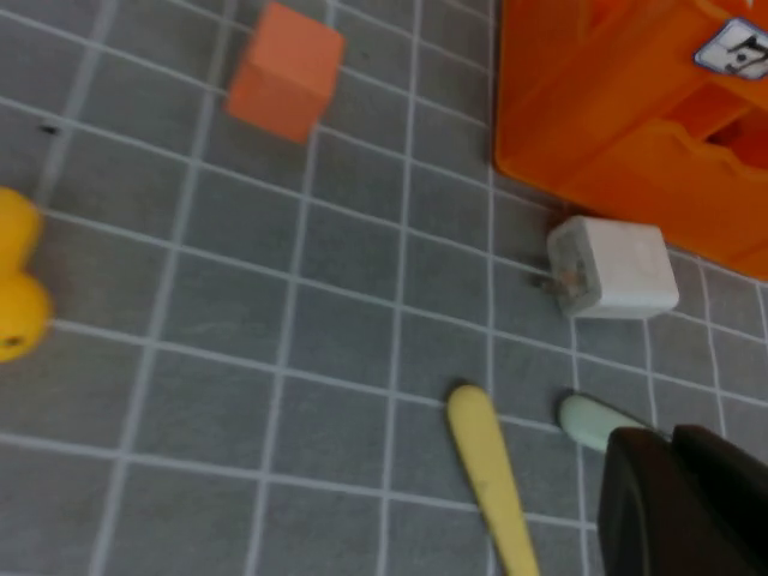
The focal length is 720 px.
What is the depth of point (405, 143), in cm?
36.4
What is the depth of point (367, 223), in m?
0.332
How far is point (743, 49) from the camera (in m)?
0.283
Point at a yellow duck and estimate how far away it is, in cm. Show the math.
Pixel: (18, 282)
Edges: (26, 198), (26, 353)
Apparent size = 353 - 198 = 155 px
Real size: about 4.8 cm
Distance = focal length * real size / apparent size = 720 * 4.8 / 155 = 22.3 cm
